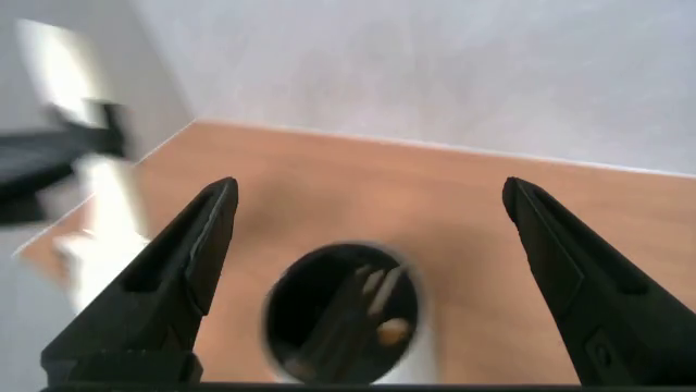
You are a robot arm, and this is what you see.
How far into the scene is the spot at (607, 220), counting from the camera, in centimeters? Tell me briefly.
Depth: 57.8 centimeters.
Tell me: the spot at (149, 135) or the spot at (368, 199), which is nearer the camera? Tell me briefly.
The spot at (368, 199) is nearer.
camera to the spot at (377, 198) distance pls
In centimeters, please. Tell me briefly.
Looks like 73.6 centimeters.
